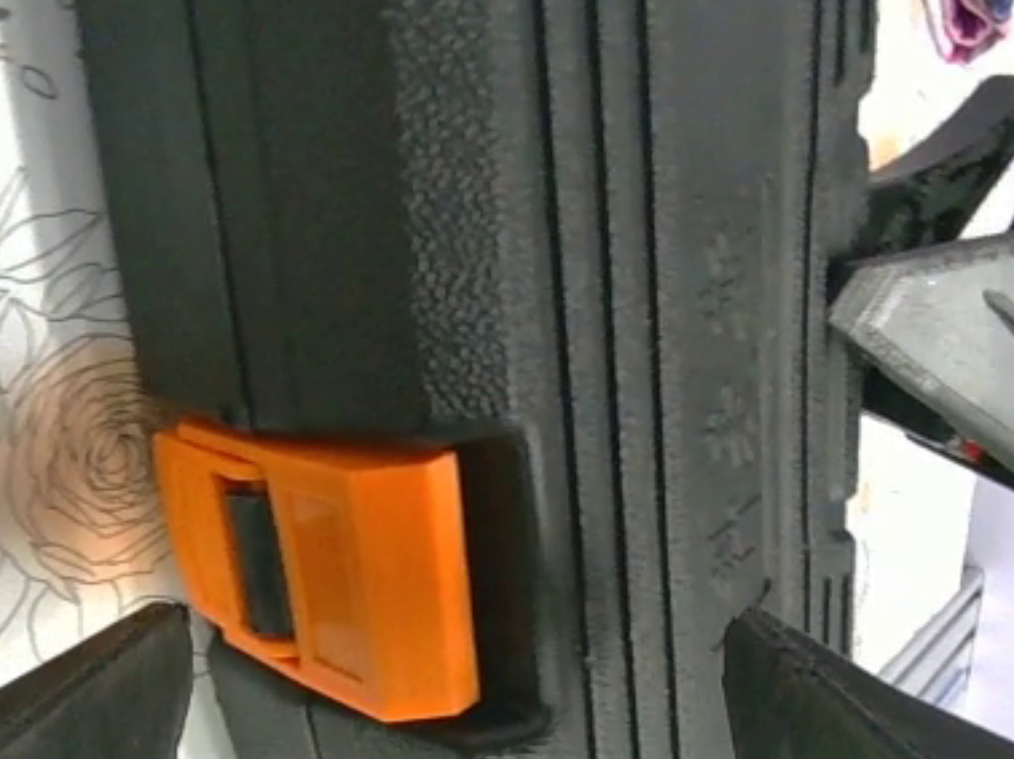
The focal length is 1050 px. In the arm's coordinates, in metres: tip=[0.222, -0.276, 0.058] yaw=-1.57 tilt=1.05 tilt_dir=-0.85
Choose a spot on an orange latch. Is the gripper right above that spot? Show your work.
Orange latch: pixel (344, 596)
Going straight down, the gripper lands at: (452, 626)
Gap right in the image ~ -0.020 m
Gap up in the image ~ 0.010 m
Image right, in the arm's axes = (cos(yaw), sin(yaw)) = (cos(-1.57), sin(-1.57)) = (0.001, -1.000)
Image up, in the arm's axes = (-sin(yaw), cos(yaw)) = (1.000, 0.001)
Move = gap right * image right + gap up * image up = -0.020 * (0.001, -1.000) + 0.010 * (1.000, 0.001) = (0.010, 0.020) m
Goal = tip + move = (0.222, -0.276) + (0.010, 0.020) = (0.232, -0.256) m
Length of the move = sqrt(0.010**2 + 0.020**2) = 0.022 m
Lined up (within 0.02 m)? 0.022 >= 0.02, so no
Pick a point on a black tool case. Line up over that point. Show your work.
Black tool case: pixel (486, 154)
Going straight down, the gripper lands at: (452, 626)
Gap right in the image ~ -0.014 m (measured in the arm's xy plane; from this camera angle, the point appears right of the landing spot)
Gap up in the image ~ 0.063 m
Image right, in the arm's axes = (cos(yaw), sin(yaw)) = (cos(-1.57), sin(-1.57)) = (0.001, -1.000)
Image up, in the arm's axes = (-sin(yaw), cos(yaw)) = (1.000, 0.001)
Move = gap right * image right + gap up * image up = -0.014 * (0.001, -1.000) + 0.063 * (1.000, 0.001) = (0.063, 0.014) m
Goal = tip + move = (0.222, -0.276) + (0.063, 0.014) = (0.285, -0.262) m
Length of the move = sqrt(0.063**2 + 0.014**2) = 0.065 m
Lined up to begin with (within 0.02 m)? 0.065 >= 0.02, so no
